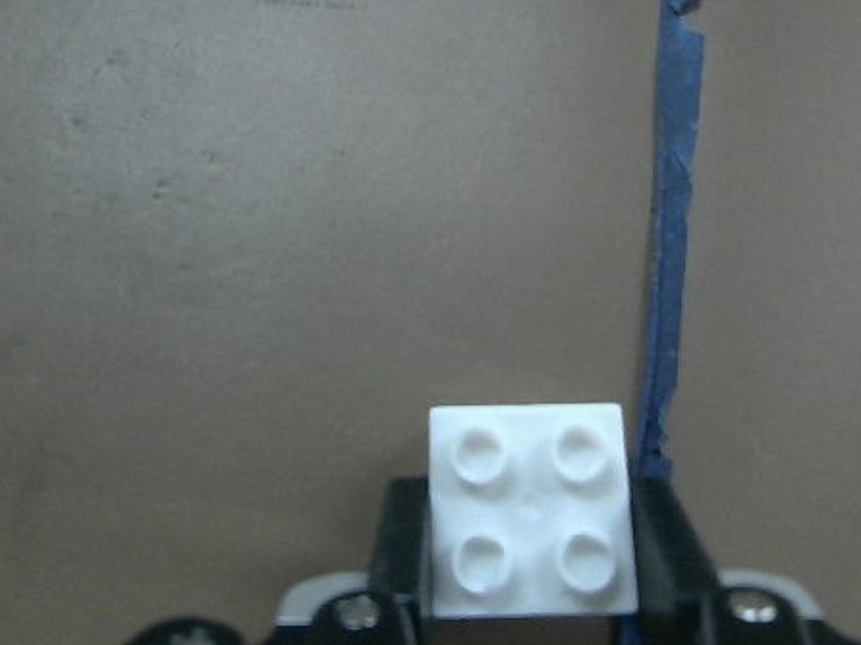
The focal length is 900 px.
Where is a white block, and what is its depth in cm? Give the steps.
Pixel: (527, 481)
Edges: (530, 407), (534, 615)
Size in pixels = sqrt((534 - 530)**2 + (615 - 407)**2) = 208 px
Physical size ~ 3.2 cm
Distance from the camera = focal length * physical size / size in pixels = 900 * 3.2 / 208 = 13.8 cm
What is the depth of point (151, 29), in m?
0.201
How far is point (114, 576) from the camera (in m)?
0.161
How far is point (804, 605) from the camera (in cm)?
15.0
